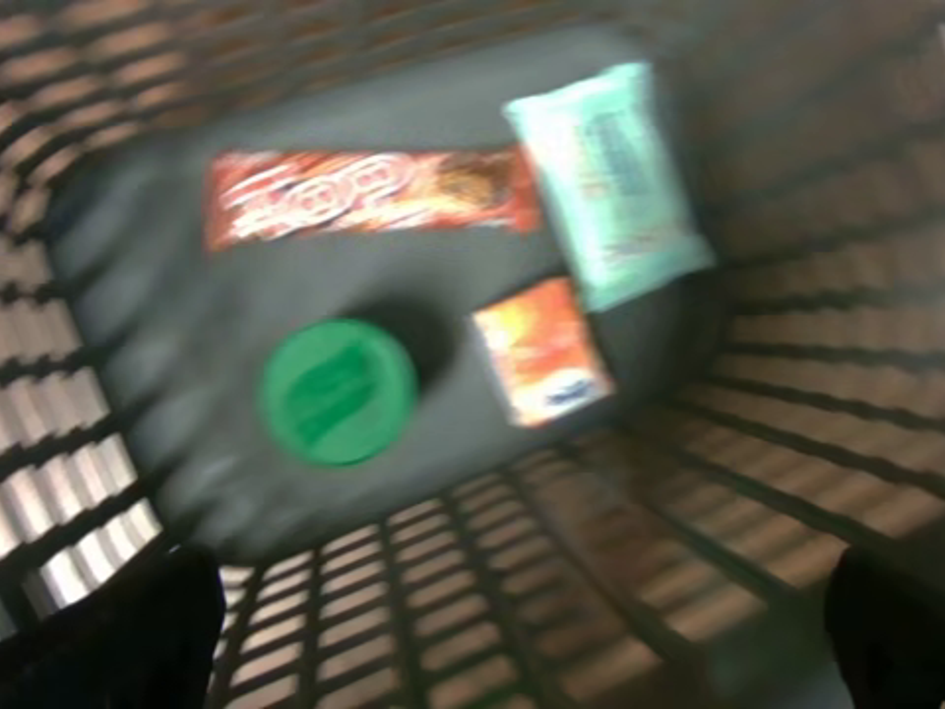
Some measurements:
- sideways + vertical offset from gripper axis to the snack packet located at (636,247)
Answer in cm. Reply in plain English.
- The sideways and vertical offset from the gripper's axis to the snack packet located at (636,247) is 7.0 cm to the right and 3.9 cm down.
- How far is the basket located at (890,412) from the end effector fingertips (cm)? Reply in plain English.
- The gap between the jaw tips and the basket is about 24.1 cm.
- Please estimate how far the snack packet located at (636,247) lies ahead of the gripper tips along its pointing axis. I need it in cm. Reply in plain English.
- Along the gripper's pointing direction, the snack packet located at (636,247) lies ahead of the fingertips by 30.5 cm.
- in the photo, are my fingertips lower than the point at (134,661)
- No.
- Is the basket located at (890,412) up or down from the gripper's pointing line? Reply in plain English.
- For pointing at the basket located at (890,412), the required vertical shift in gripper coordinates is down.
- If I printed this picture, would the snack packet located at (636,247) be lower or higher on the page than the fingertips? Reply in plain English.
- In the picture, the snack packet located at (636,247) appears higher than the fingertips.
